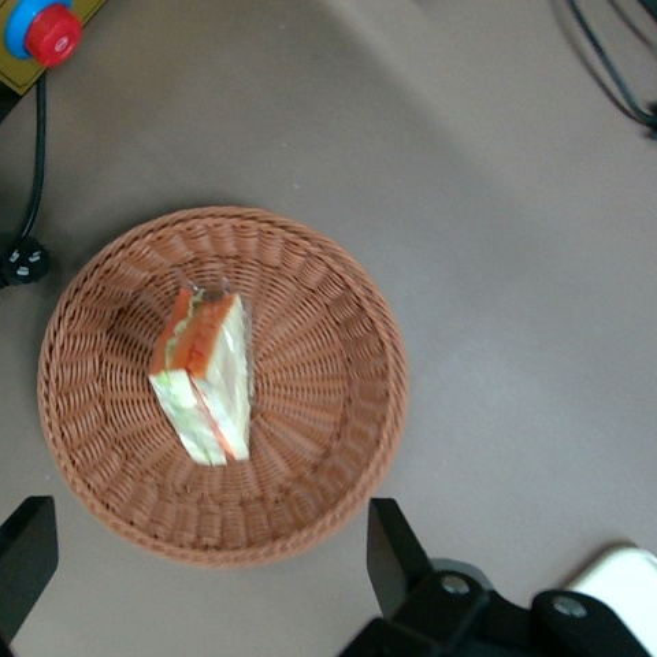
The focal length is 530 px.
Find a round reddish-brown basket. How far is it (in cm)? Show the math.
Position in the image: (319, 411)
Opposite edges: (37, 386), (407, 386)
Size in the image = 407 - 37 = 370 px
Physical size ~ 29.3 cm
Distance = focal length * physical size / size in the image = 530 * 29.3 / 370 = 42.0 cm
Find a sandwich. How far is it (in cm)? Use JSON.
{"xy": [203, 378], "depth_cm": 34.1}
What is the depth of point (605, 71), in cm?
44.7
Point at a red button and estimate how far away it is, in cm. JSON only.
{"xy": [51, 32], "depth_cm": 35.5}
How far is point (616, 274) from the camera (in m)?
0.471
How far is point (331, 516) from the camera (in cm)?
43.4
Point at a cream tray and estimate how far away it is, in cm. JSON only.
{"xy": [638, 591], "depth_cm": 51.1}
